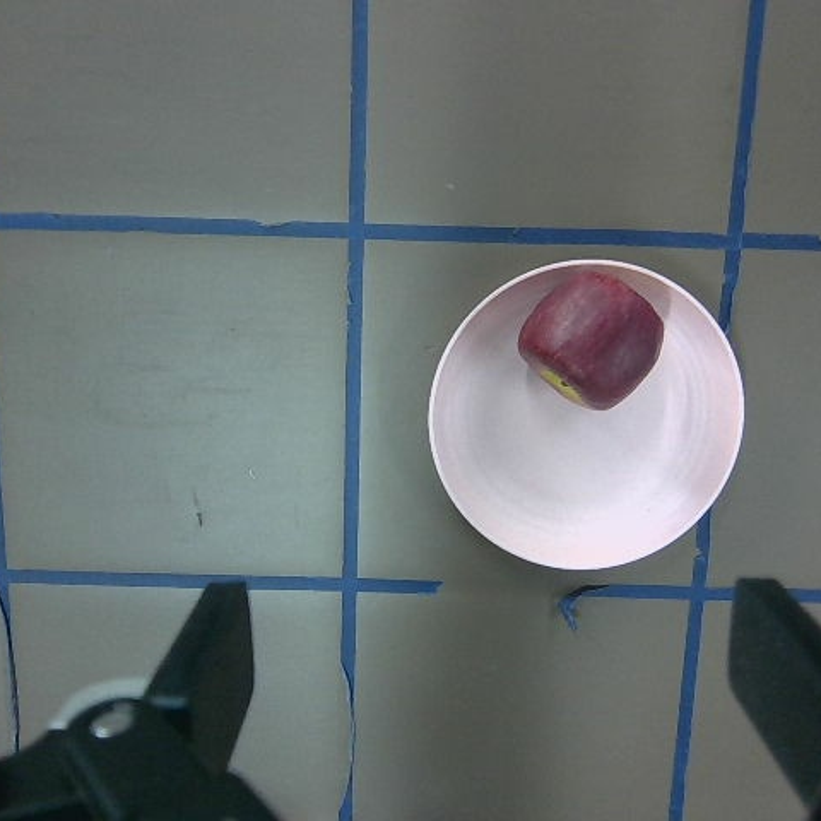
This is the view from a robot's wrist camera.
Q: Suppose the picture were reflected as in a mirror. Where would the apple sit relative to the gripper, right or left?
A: Left
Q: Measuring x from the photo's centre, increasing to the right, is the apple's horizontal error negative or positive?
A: Positive
